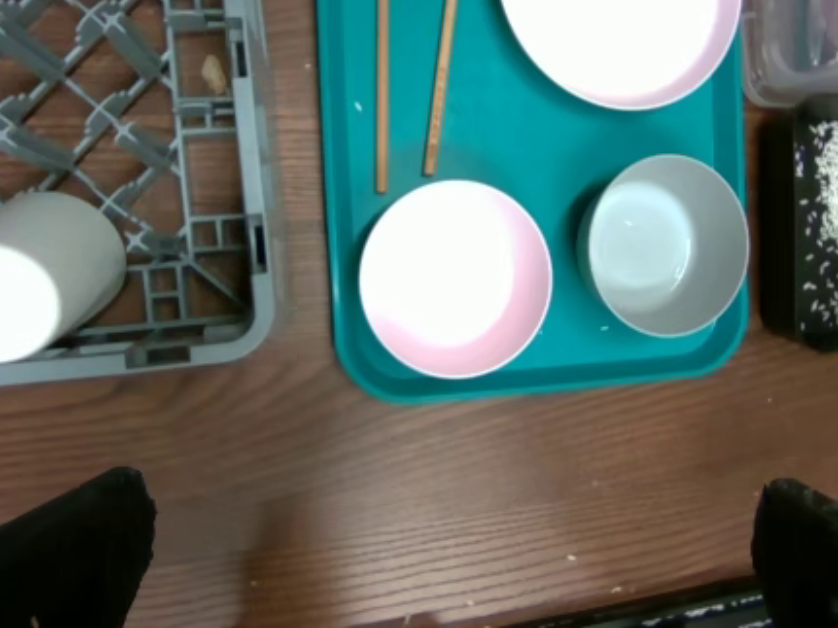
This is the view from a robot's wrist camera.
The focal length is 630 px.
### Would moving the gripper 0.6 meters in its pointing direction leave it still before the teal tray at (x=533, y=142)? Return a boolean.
False

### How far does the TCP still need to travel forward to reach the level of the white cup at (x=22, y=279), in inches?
6.8

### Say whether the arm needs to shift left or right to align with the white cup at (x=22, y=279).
left

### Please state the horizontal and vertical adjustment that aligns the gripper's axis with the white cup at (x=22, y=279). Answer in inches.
left by 7.4, down by 1.9

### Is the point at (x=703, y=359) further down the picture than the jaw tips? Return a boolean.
False

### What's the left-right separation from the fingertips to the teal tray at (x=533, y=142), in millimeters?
right by 54

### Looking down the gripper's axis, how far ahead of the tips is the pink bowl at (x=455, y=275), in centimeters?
30.1

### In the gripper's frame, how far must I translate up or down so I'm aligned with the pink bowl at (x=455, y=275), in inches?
down by 4.2

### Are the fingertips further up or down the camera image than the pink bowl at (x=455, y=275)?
Down

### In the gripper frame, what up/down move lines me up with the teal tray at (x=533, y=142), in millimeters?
down by 36

